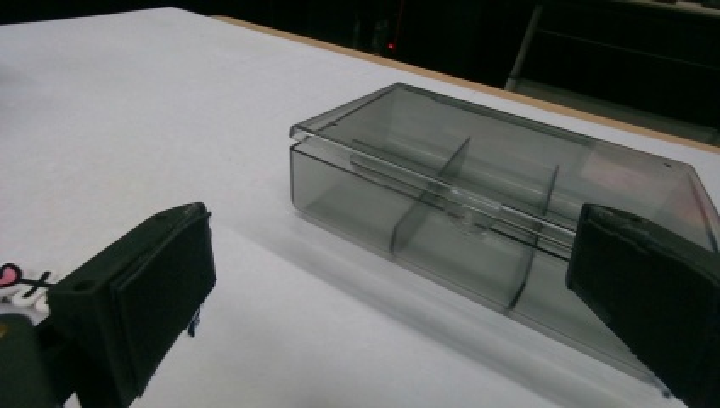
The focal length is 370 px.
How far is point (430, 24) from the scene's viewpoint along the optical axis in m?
1.651

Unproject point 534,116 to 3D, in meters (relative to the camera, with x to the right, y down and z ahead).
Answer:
(0.179, -0.089, 0.377)

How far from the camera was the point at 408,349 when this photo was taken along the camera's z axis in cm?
15.0

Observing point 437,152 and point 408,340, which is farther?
point 437,152

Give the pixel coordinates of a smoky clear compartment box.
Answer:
(500, 196)

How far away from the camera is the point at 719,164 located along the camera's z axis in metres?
0.334

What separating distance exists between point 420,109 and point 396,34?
67.89 inches

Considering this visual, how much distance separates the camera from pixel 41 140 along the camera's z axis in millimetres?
244

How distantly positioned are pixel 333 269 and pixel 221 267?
2.07 inches

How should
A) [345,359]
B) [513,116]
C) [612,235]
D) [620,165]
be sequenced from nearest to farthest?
[612,235], [345,359], [620,165], [513,116]

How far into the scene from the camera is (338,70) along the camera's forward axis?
1.412 feet

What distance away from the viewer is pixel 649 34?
1.255 metres

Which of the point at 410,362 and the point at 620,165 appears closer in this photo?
the point at 410,362

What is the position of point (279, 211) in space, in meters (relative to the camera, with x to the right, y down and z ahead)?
(-0.045, 0.005, 0.210)

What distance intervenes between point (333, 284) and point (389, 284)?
2.7 centimetres

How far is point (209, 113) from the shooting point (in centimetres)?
30.3

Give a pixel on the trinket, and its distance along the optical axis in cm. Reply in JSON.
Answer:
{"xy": [17, 284], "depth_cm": 14.2}

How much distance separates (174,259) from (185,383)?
0.083m

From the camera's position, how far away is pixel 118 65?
0.368m
